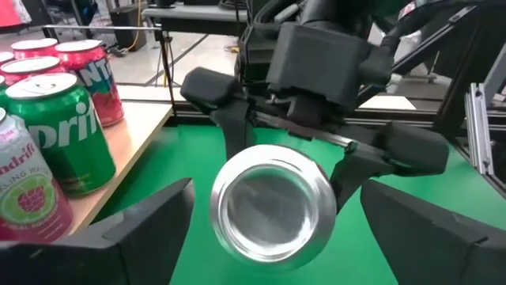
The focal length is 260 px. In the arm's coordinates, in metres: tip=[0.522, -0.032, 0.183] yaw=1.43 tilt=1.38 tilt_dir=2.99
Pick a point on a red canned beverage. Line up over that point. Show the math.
Red canned beverage: at (18, 70)
Going straight down, the gripper lands at: (276, 214)
Gap right in the image ≈ -0.267 m
Gap up in the image ≈ 0.194 m
Image right, in the arm's axes = (cos(yaw), sin(yaw)) = (cos(1.43), sin(1.43)) = (0.140, 0.990)
Image up, in the arm's axes = (-sin(yaw), cos(yaw)) = (-0.990, 0.140)
Move = gap right × image right + gap up × image up = -0.267 × (0.140, 0.990) + 0.194 × (-0.990, 0.140) = (-0.229, -0.237) m
New position = tip + move = (0.522, -0.032) + (-0.229, -0.237) = (0.293, -0.269) m
Length of the move = √((-0.229)² + (-0.237)²) = 0.330 m
Lined up to begin with (within 0.02 m)? 0.330 ≥ 0.02, so no
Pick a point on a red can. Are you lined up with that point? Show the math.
Red can: at (37, 47)
Going straight down, the gripper lands at: (276, 214)
Gap right in the image ≈ -0.310 m
Gap up in the image ≈ 0.284 m
Image right, in the arm's axes = (cos(yaw), sin(yaw)) = (cos(1.43), sin(1.43)) = (0.140, 0.990)
Image up, in the arm's axes = (-sin(yaw), cos(yaw)) = (-0.990, 0.140)
Move = gap right × image right + gap up × image up = -0.310 × (0.140, 0.990) + 0.284 × (-0.990, 0.140) = (-0.325, -0.267) m
New position = tip + move = (0.522, -0.032) + (-0.325, -0.267) = (0.197, -0.299) m
Length of the move = √((-0.325)² + (-0.267)²) = 0.421 m
Lined up (within 0.02 m)? 0.421 ≥ 0.02, so no
